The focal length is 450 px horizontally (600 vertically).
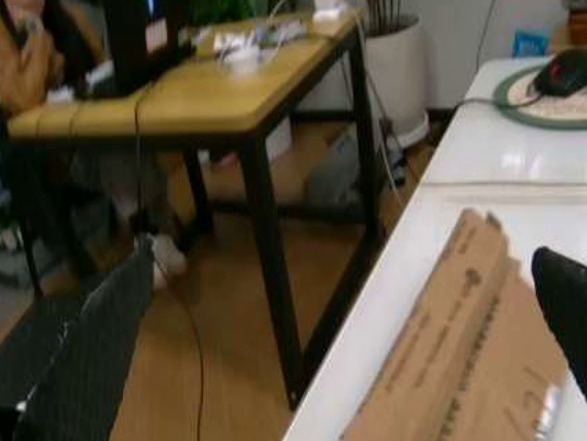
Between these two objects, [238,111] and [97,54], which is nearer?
[238,111]

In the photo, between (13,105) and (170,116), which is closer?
(170,116)

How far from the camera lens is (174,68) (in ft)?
5.022

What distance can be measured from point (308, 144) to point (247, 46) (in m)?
1.388

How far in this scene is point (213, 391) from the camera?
1.531 metres

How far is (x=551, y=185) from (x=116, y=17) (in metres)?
1.193

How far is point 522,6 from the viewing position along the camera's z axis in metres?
2.212

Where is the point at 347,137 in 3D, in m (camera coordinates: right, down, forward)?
(0.267, -0.302, 2.217)

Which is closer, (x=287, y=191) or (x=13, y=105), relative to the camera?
(x=13, y=105)

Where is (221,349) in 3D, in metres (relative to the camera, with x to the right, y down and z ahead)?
(-0.269, 0.365, 1.676)

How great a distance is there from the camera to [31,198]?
1664 millimetres

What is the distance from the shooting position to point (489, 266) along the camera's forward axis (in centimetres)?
34.6

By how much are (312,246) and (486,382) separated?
1.720m

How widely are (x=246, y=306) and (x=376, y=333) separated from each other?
4.765 feet

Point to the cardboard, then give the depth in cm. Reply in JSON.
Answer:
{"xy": [460, 380], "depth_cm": 30.0}

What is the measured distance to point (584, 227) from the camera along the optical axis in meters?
0.452

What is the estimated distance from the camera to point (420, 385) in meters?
0.275

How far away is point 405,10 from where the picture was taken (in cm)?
249.2
